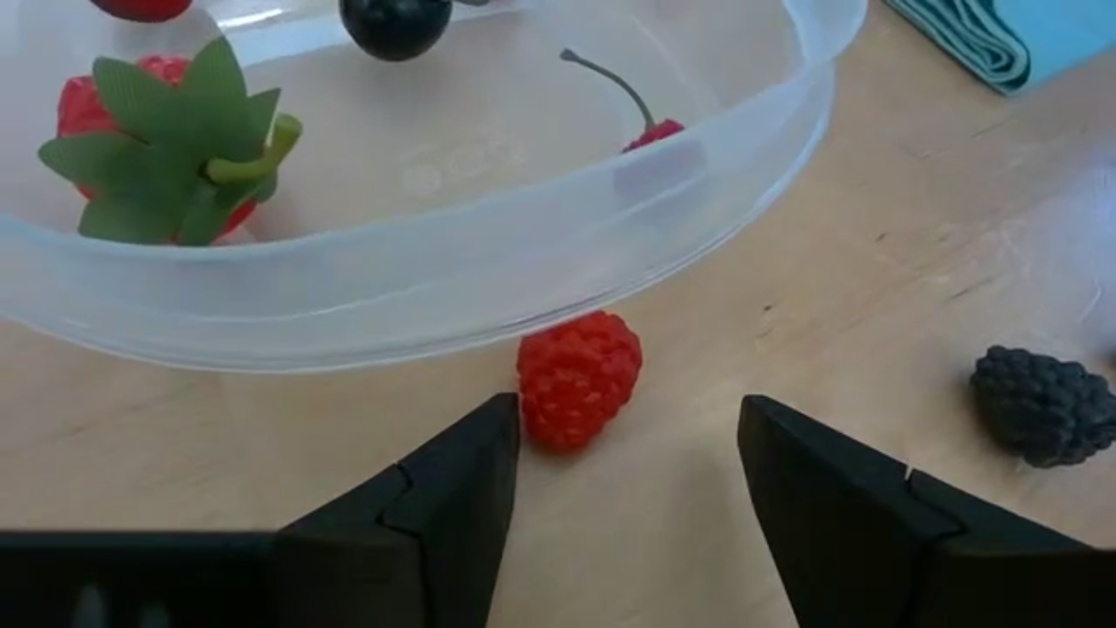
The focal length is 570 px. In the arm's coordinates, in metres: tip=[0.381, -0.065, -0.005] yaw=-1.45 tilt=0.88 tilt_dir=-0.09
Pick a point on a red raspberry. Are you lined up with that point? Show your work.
Red raspberry: pixel (579, 379)
Where the gripper would land if lowered vertically: (615, 418)
Error right in the picture ≈ -0.010 m
Error up in the picture ≈ 0.003 m
Picture right, in the arm's axes = (cos(yaw), sin(yaw)) = (cos(-1.45), sin(-1.45)) = (0.121, -0.993)
Picture up, in the arm's axes = (-sin(yaw), cos(yaw)) = (0.993, 0.121)
Move = error right · picture right + error up · picture up = -0.010 · (0.121, -0.993) + 0.003 · (0.993, 0.121) = (0.002, 0.010) m
New position = tip + move = (0.381, -0.065) + (0.002, 0.010) = (0.383, -0.055) m
Distance to move = √(0.002² + 0.010²) = 0.010 m
Lined up (within 0.02 m)? 0.010 < 0.02, so yes
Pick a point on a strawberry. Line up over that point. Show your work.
Strawberry: pixel (164, 149)
Where the gripper would land if lowered vertically: (615, 418)
Error right in the picture ≈ -0.082 m
Error up in the picture ≈ 0.032 m
Picture right, in the arm's axes = (cos(yaw), sin(yaw)) = (cos(-1.45), sin(-1.45)) = (0.121, -0.993)
Picture up, in the arm's axes = (-sin(yaw), cos(yaw)) = (0.993, 0.121)
Move = error right · picture right + error up · picture up = -0.082 · (0.121, -0.993) + 0.032 · (0.993, 0.121) = (0.022, 0.085) m
New position = tip + move = (0.381, -0.065) + (0.022, 0.085) = (0.403, 0.020) m
Distance to move = √(0.022² + 0.085²) = 0.088 m
Lined up already (within 0.02 m)? 0.088 ≥ 0.02, so no
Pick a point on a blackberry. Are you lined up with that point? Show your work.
Blackberry: pixel (1043, 405)
Where the gripper would land if lowered vertically: (615, 418)
Error right in the picture ≈ 0.089 m
Error up in the picture ≈ 0.004 m
Picture right, in the arm's axes = (cos(yaw), sin(yaw)) = (cos(-1.45), sin(-1.45)) = (0.121, -0.993)
Picture up, in the arm's axes = (-sin(yaw), cos(yaw)) = (0.993, 0.121)
Move = error right · picture right + error up · picture up = 0.089 · (0.121, -0.993) + 0.004 · (0.993, 0.121) = (0.015, -0.088) m
New position = tip + move = (0.381, -0.065) + (0.015, -0.088) = (0.396, -0.153) m
Distance to move = √(0.015² + (-0.088)²) = 0.089 m
Lined up (within 0.02 m)? 0.089 ≥ 0.02, so no
